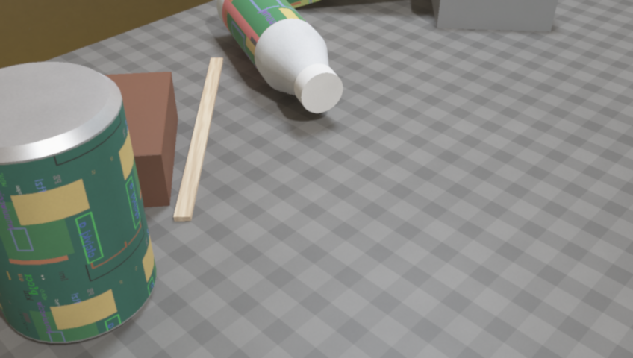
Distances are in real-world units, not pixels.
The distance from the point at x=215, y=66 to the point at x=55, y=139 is 28 centimeters.
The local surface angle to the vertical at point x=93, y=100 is 90°.
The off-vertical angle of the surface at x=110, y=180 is 0°.
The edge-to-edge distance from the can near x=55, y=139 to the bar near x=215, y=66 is 3 centimeters.
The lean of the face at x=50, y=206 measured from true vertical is 0°.
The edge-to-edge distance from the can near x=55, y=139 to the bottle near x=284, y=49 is 14 centimeters.
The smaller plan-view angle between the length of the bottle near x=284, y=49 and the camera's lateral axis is 67°.
